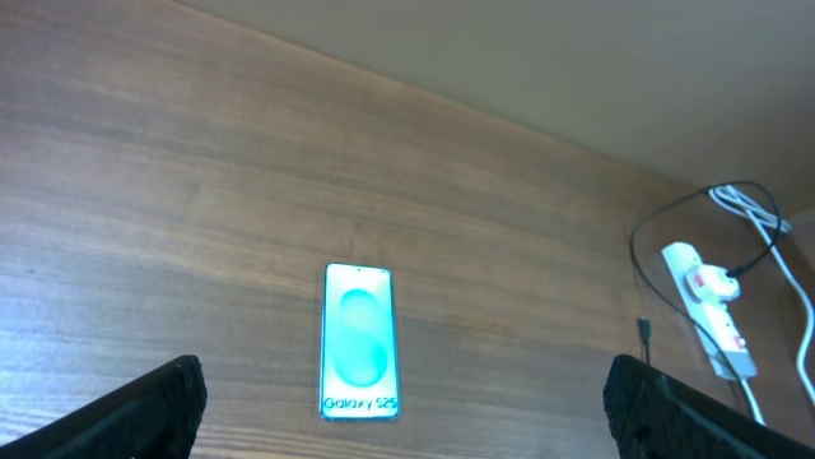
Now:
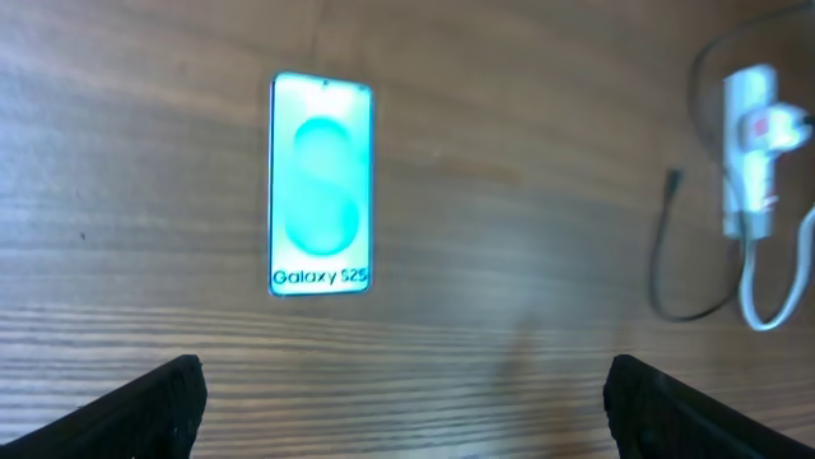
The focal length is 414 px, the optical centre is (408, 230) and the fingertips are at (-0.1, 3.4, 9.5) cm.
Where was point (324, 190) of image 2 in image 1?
[361, 338]
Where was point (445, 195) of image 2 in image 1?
[453, 343]
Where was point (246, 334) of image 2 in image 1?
[301, 454]
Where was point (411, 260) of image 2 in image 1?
[433, 395]
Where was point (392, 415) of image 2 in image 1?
out of view
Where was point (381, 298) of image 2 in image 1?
[410, 427]
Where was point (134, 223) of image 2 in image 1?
[231, 362]
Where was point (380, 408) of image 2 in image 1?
out of view
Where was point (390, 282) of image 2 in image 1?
[417, 413]
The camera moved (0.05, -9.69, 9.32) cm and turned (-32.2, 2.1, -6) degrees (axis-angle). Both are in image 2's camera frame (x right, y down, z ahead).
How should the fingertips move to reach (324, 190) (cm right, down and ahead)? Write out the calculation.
In image 1: (361, 338)
Lens distortion: small
Corrected for the turn = (361, 338) rotated by (32.2, -2.1, 6) degrees = (346, 93)
Disparity in y = 93 − 190 = -97 px
Pixels from centre = 93 − 230 = -137 px
Depth = (focal length × move down − pixels from centre × move ahead) / disparity = (414 × (-9.69) − (-137) × 9.32) / (-97) = (-4011.66 − (-1276.84)) / (-97) = -2734.82 / (-97) = 28.2 cm
Right of the camera = (x − centre x) × depth / focal length = (324 − 408) × 28.2 / 414 = -5.7 cm
Down from the camera = (y − centre y) × depth / focal length = (190 − 230) × 28.2 / 414 = -2.7 cm
From the fingertips = (right, down, depth) − fingertips = (-5.7, -2.7, 28.2) − (-0.1, 3.4, 9.5) = (-5.6, -6.1, 18.7) cm
Would closing now pinch that exact spot? no
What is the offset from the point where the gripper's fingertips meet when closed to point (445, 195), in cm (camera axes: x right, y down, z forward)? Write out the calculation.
In image 1: (453, 343)
Lens distortion: small
Corrected for the turn = (453, 343) rotated by (32.2, -2.1, 6) degrees = (438, 108)
Disparity in y = 108 − 195 = -87 px
Pixels from centre = 108 − 230 = -122 px
Depth = (focal length × move down − pixels from centre × move ahead) / disparity = (414 × (-9.69) − (-122) × 9.32) / (-87) = (-4011.66 − (-1137.04)) / (-87) = -2874.62 / (-87) = 33.0 cm
Right of the camera = (x − centre x) × depth / focal length = (445 − 408) × 33.0 / 414 = 2.9 cm
Down from the camera = (y − centre y) × depth / focal length = (195 − 230) × 33.0 / 414 = -2.8 cm
From the fingertips = (right, down, depth) − fingertips = (2.9, -2.8, 33.0) − (-0.1, 3.4, 9.5) = (3.0, -6.2, 23.5) cm
Would closing now pinch that exact spot? no
